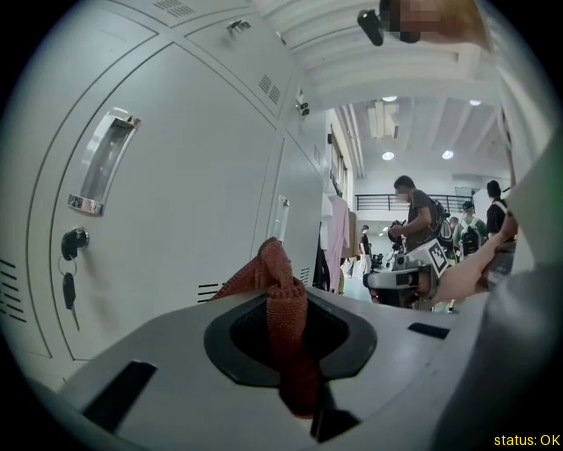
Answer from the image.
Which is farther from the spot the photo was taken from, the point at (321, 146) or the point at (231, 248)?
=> The point at (321, 146) sits farther back.
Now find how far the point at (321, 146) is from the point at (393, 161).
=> ~235.5 in
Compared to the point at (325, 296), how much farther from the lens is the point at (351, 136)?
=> 143.2 in more distance.
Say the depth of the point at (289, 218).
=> Maybe 12.6 in.
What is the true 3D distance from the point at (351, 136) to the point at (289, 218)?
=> About 199.5 in.
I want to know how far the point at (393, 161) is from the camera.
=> It's roughly 163.7 in from the lens.
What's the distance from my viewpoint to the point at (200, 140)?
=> Its depth is about 5.4 in.
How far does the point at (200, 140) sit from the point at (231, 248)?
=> approx 6.1 in
